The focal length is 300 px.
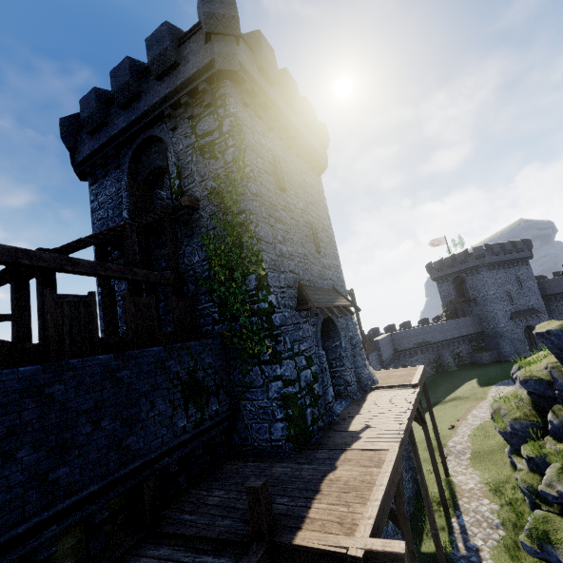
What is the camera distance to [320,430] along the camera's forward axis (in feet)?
37.1

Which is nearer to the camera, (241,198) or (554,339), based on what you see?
(241,198)

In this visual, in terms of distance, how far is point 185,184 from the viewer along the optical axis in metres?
12.5

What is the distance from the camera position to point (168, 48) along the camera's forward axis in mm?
12193

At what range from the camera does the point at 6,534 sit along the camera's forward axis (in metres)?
4.67

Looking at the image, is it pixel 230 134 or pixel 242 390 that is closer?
pixel 242 390

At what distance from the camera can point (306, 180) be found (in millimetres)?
17280

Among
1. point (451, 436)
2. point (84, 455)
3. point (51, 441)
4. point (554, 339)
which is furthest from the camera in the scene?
point (451, 436)

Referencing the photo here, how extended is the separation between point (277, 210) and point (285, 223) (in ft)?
2.39

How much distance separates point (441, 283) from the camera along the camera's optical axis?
54538 mm

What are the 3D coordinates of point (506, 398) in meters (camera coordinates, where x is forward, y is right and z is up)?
(17.73, 12.93, -6.75)

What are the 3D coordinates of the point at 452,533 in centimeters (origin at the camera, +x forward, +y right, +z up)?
(1321, 731, -1078)

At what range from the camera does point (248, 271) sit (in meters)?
10.8

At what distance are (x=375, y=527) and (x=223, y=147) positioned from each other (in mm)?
12057

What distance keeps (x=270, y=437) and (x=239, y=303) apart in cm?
453

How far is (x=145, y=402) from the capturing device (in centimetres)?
751

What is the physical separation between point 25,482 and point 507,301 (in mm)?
56401

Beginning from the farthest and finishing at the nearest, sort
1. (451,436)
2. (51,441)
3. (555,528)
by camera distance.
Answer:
(451,436) → (555,528) → (51,441)

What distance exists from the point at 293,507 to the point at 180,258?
9364 millimetres

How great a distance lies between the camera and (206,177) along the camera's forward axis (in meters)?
12.0

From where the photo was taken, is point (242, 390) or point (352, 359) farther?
point (352, 359)

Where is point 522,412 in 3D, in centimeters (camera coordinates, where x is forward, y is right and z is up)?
(1538, 1201, -652)

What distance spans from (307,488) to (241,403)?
3919 mm
